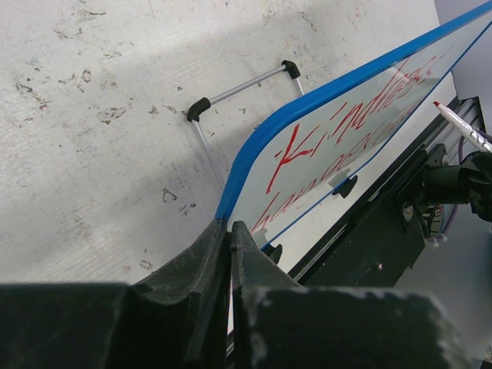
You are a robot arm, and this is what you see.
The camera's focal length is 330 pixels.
In the photo, is the white marker seen at (x=472, y=136) further right or further left than the whiteboard seen at (x=296, y=136)?
right
What is the depth of the whiteboard seen at (x=296, y=136) relative to the white marker seen at (x=472, y=136), as seen from the camera: farther or closer?
closer
